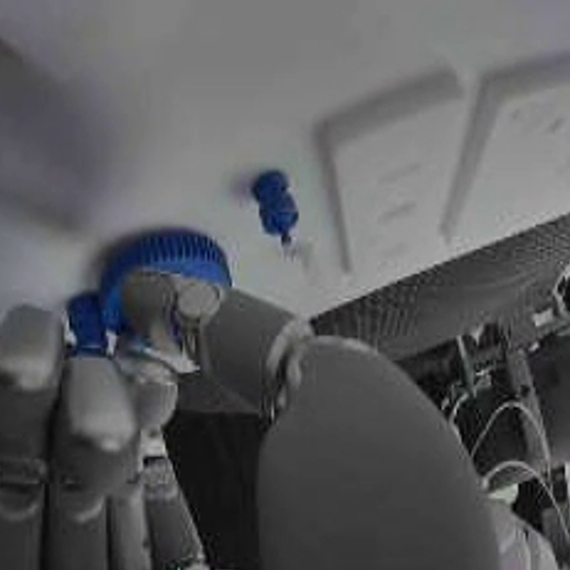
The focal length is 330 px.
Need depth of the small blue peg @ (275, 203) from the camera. It's roughly 0.119 meters from the lens.
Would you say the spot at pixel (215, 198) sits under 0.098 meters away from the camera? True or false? false
